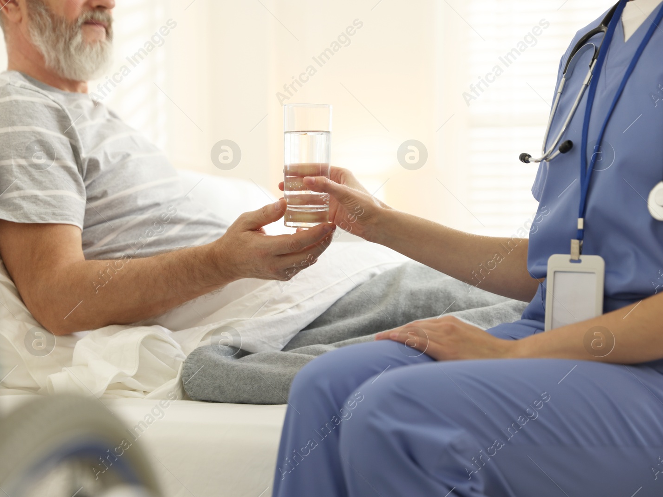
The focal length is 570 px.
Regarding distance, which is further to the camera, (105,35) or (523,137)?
(523,137)

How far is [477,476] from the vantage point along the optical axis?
585 mm

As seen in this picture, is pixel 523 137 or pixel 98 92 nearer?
pixel 98 92

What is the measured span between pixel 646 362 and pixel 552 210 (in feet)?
0.83

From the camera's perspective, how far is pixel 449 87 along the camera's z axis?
3310 millimetres

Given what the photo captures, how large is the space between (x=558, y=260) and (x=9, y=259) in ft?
3.31

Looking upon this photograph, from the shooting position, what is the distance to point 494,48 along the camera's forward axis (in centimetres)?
326

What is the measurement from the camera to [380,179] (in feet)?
10.6

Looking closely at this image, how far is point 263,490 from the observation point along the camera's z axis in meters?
0.84

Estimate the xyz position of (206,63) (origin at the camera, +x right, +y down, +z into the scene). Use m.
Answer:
(-0.68, -1.01, 3.12)

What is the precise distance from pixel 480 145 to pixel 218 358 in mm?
2652

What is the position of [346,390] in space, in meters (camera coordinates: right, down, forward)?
(0.02, 0.17, 0.70)

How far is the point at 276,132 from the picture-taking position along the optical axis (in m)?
3.37

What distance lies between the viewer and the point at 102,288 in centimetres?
110

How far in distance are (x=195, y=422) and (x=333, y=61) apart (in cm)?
278

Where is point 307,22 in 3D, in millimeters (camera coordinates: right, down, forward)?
(-139, -1288, 3275)

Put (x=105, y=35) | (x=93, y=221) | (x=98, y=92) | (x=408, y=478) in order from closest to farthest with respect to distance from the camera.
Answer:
(x=408, y=478) → (x=93, y=221) → (x=105, y=35) → (x=98, y=92)

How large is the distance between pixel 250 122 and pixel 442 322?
8.47 ft

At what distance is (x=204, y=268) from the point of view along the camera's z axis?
3.68ft

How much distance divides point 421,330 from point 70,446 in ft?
1.64

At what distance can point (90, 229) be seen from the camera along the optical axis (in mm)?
1251

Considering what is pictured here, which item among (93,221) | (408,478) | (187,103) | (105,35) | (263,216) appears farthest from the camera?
(187,103)

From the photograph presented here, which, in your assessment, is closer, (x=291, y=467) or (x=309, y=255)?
(x=291, y=467)
